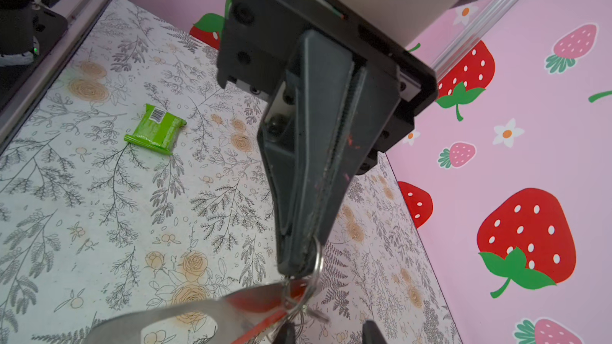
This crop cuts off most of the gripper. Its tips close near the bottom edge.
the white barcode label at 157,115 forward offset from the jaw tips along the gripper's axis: 30.6 centimeters.
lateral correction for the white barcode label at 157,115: Left.
